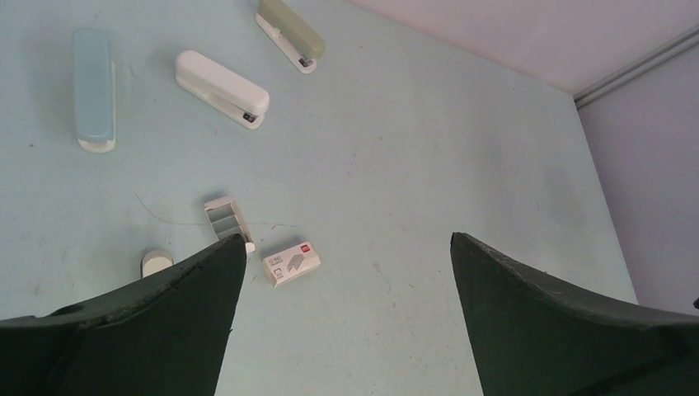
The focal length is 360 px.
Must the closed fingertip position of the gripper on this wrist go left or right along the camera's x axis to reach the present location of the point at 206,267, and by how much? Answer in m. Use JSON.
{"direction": "left", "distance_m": 0.044}

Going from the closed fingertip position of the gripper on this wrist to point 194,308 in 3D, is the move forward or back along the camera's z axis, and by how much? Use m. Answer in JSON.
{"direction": "back", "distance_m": 0.048}

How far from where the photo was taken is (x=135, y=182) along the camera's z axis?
0.35m

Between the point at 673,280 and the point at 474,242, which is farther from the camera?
the point at 673,280

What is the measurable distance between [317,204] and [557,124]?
629 millimetres

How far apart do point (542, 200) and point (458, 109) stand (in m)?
0.23

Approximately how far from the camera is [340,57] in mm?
533

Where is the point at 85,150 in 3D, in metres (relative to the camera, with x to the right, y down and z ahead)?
(-0.254, -0.047, 0.335)

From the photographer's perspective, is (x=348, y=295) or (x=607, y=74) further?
(x=607, y=74)

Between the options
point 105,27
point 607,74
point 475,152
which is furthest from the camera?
point 607,74

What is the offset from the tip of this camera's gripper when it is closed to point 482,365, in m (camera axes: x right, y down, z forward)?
(0.045, 0.037, -0.034)

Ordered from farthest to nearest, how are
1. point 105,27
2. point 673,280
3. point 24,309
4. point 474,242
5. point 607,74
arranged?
point 607,74 > point 673,280 > point 105,27 > point 24,309 > point 474,242

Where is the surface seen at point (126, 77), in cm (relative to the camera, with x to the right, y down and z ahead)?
(-24.0, -13.0, 37.5)

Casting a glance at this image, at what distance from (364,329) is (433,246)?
0.16 metres

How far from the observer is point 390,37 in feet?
1.98

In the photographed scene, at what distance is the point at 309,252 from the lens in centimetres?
38.5

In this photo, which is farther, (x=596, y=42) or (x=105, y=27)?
(x=596, y=42)

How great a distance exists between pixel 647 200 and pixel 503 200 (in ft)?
1.28

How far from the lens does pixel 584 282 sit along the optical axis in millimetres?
635

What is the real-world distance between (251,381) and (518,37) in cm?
72.4

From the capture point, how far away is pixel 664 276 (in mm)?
704

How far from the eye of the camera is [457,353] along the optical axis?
458 mm

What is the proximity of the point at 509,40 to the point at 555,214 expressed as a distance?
345 mm

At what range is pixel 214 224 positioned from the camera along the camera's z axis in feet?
1.19

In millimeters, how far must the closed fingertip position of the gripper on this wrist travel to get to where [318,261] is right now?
243

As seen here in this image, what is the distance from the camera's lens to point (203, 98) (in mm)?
402

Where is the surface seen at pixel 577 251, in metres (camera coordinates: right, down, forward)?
(0.422, 0.096, 0.656)
